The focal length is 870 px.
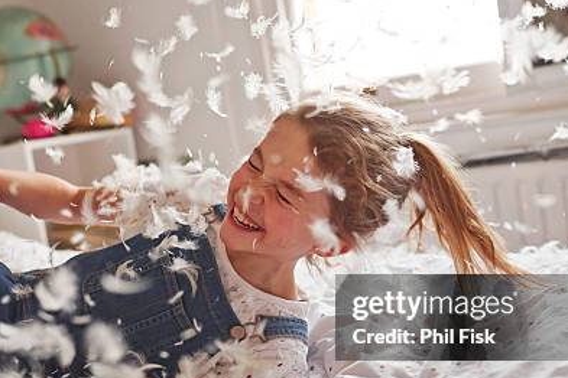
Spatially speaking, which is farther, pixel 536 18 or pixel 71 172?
pixel 71 172

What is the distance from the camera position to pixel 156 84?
9.00 feet

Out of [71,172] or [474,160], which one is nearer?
[474,160]

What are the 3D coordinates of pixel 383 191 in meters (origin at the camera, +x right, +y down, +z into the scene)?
(0.14, 0.00, 1.26)

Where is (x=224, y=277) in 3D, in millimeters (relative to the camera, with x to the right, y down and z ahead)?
(-89, 133, 1293)

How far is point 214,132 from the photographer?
9.15 ft

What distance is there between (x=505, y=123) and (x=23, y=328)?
149cm

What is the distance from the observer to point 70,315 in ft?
4.19

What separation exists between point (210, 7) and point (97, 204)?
1412 mm

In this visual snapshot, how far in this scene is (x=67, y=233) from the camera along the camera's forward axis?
2720 mm

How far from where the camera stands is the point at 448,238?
4.24 feet

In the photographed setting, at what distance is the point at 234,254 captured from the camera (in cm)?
131

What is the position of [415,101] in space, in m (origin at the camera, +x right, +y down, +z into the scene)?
(0.37, -0.25, 2.48)

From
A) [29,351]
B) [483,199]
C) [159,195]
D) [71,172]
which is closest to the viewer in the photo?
[29,351]

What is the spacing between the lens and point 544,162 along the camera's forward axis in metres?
2.22

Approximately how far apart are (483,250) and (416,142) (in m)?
0.19

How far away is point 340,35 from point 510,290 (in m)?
1.16

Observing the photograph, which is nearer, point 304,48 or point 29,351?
point 29,351

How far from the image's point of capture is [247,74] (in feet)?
8.73

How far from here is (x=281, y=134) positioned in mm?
1252

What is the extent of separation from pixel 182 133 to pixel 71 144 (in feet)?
1.30

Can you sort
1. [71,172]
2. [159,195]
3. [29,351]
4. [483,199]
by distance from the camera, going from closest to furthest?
[29,351] < [159,195] < [483,199] < [71,172]

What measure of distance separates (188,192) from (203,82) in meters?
1.44
